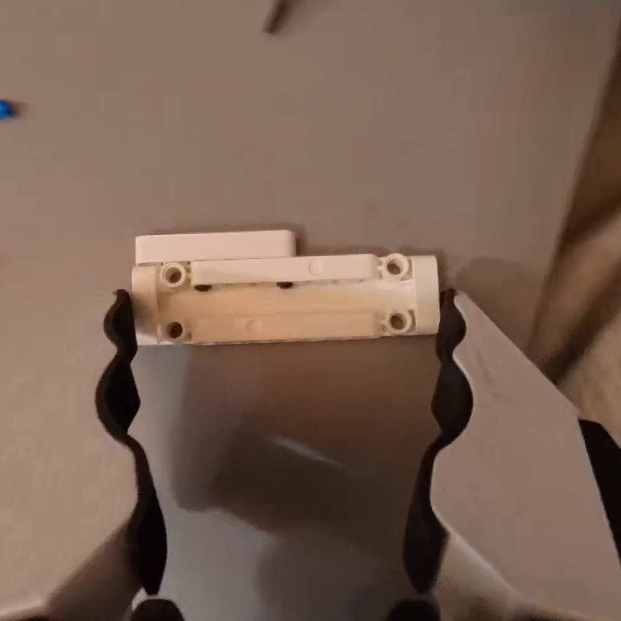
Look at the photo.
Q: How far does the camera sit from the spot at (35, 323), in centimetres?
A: About 14.7 cm
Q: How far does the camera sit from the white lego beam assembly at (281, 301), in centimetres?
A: About 14.7 cm
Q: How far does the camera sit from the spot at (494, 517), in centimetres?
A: About 7.1 cm
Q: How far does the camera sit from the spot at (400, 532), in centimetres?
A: About 14.0 cm
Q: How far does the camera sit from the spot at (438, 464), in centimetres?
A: About 8.0 cm
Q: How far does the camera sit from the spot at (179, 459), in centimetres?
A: About 14.2 cm
